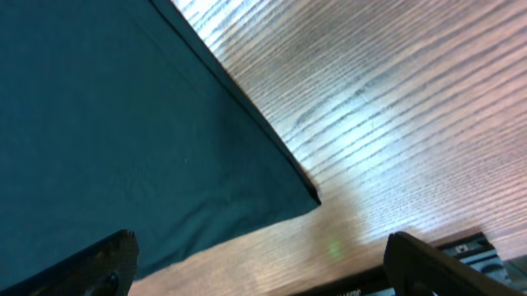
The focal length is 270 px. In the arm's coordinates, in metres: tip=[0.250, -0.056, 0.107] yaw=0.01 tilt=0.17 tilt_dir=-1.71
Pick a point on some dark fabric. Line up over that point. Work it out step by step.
Dark fabric: at (143, 151)
Spot straight below the gripper: (266, 104)
Gap right in the picture: about -0.101 m
Gap up in the picture: about -0.045 m
Picture right, in the arm's axes = (cos(yaw), sin(yaw)) = (cos(0.01), sin(0.01)) = (1.000, 0.010)
Picture up, in the arm's axes = (-sin(yaw), cos(yaw)) = (-0.010, 1.000)
Move = gap right * picture right + gap up * picture up = -0.101 * (1.000, 0.010) + (-0.045) * (-0.010, 1.000) = (-0.101, -0.046) m
Goal = tip + move = (0.250, -0.056) + (-0.101, -0.046) = (0.149, -0.102) m
Length of the move = sqrt((-0.101)^2 + (-0.046)^2) = 0.111 m
Lined up before moving (within 0.02 m)? 0.111 >= 0.02, so no
